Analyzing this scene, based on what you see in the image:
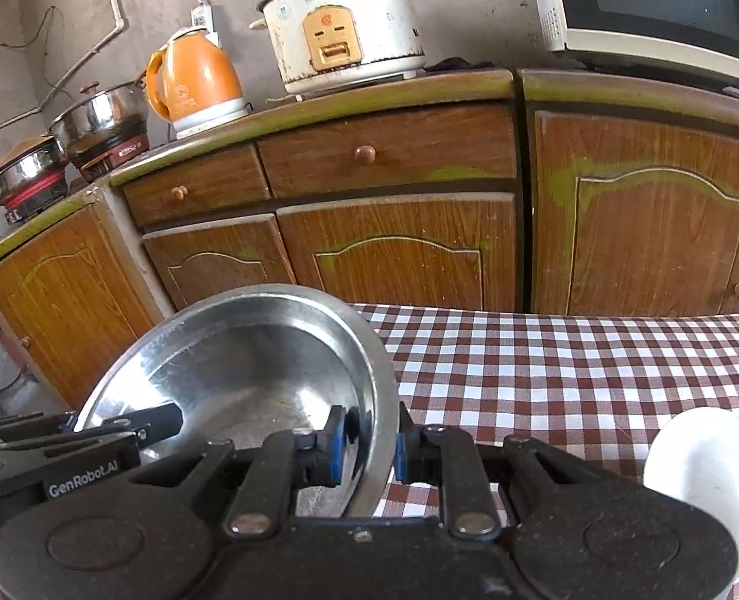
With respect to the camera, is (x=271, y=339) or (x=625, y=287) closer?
(x=271, y=339)

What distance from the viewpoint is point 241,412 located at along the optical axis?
0.606 ft

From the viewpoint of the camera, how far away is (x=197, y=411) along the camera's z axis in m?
0.181

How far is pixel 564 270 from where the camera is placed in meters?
0.480

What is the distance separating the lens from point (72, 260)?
663 mm

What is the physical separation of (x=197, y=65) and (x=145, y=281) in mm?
500

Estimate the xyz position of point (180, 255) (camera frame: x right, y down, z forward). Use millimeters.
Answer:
(-388, -95, 719)

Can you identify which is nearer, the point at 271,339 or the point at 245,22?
the point at 271,339

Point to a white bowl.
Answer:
(705, 479)

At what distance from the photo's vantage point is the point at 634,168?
1.198 feet

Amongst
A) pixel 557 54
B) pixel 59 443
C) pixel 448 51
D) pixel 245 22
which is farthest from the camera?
pixel 245 22

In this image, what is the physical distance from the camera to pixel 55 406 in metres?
1.091

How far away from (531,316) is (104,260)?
2.742 ft

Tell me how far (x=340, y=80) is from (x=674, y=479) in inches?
25.56

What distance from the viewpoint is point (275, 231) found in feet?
2.009

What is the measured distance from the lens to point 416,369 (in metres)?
0.371

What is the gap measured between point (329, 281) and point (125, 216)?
504 mm

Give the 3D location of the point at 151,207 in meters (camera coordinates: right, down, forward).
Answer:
(-0.439, -0.193, 0.671)
